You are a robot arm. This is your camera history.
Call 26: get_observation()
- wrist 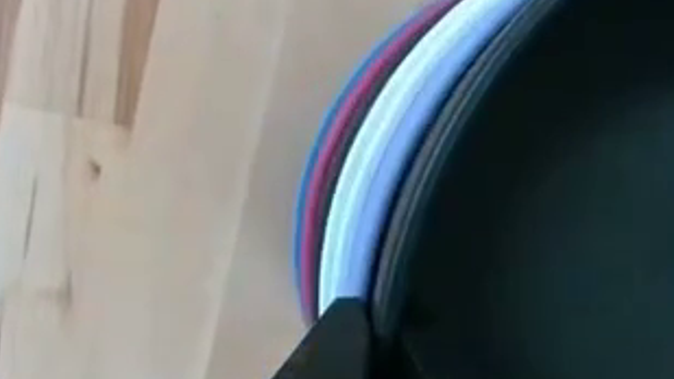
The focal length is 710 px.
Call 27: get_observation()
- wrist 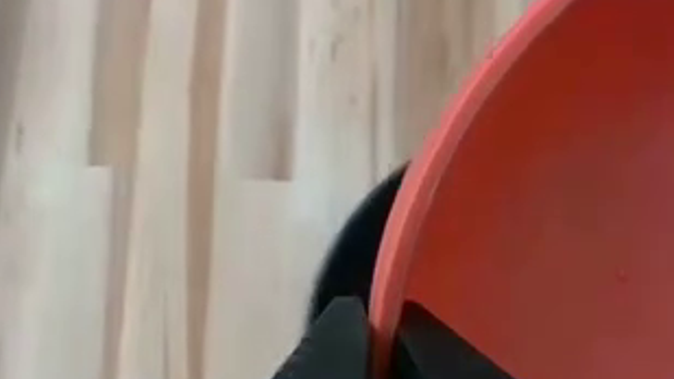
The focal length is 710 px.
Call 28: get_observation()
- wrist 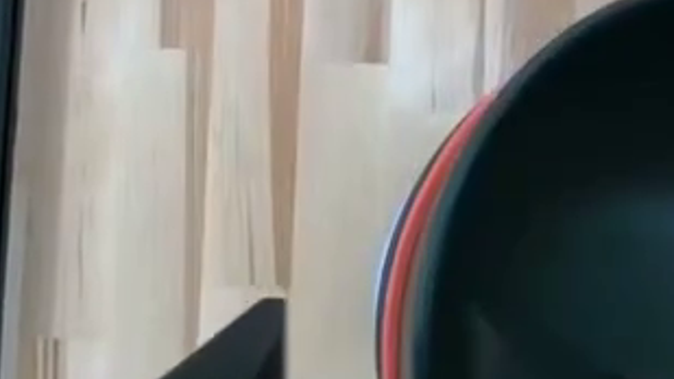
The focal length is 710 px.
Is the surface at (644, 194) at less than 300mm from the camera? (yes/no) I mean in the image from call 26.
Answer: yes
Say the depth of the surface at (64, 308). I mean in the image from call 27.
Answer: 367mm
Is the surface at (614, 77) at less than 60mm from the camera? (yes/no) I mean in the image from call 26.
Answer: no
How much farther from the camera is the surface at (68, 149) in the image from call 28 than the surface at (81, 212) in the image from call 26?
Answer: 101mm
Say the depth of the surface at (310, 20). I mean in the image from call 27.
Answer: 430mm
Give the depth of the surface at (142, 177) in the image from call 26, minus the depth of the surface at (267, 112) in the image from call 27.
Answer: -157mm
